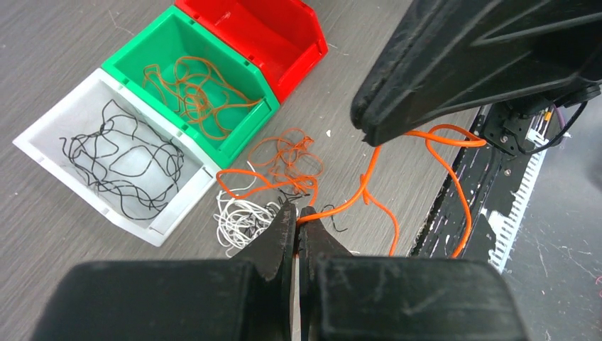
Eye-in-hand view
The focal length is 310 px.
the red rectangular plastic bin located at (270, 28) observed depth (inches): 19.2
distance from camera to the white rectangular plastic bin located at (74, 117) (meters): 0.351
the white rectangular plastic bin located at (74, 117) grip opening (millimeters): 120
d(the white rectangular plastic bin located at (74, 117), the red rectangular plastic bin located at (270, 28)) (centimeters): 30.4
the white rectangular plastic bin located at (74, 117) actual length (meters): 0.185
